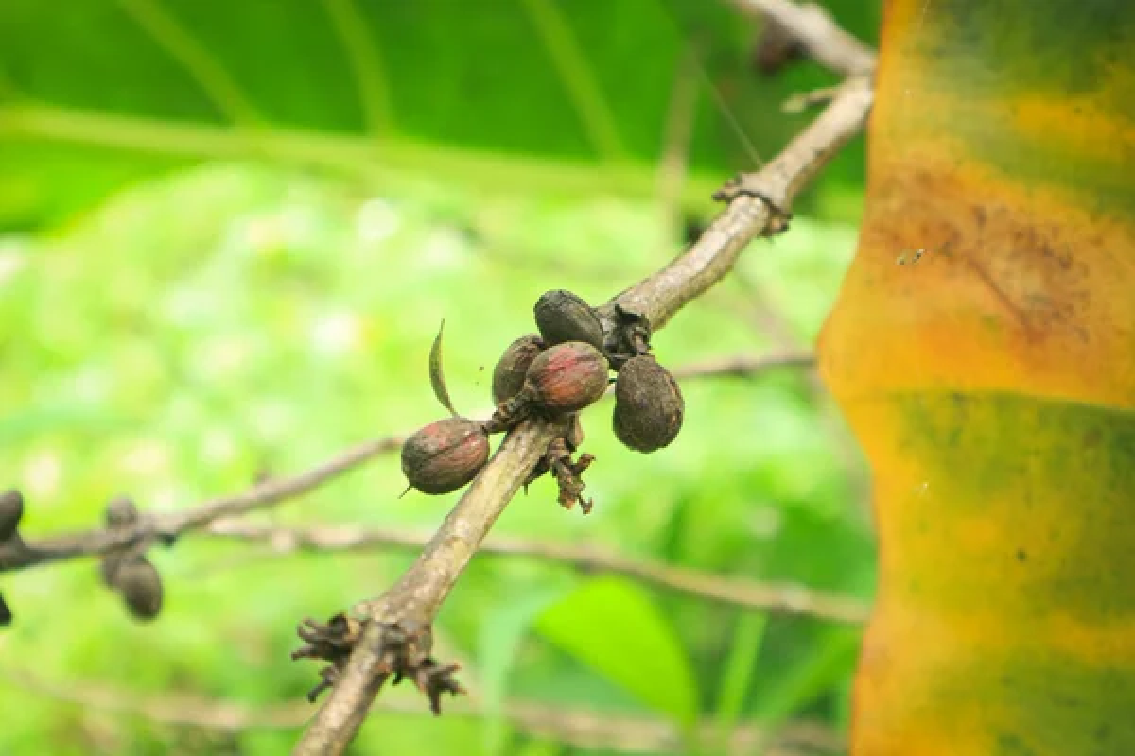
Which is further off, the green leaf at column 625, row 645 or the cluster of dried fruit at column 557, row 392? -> green leaf
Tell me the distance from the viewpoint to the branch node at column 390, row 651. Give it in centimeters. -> 23.8
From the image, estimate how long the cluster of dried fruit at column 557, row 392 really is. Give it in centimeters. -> 3.9
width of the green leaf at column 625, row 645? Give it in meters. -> 0.027
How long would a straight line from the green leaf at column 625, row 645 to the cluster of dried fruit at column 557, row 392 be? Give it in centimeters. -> 33.9
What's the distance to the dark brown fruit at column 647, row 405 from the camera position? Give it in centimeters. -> 27.7
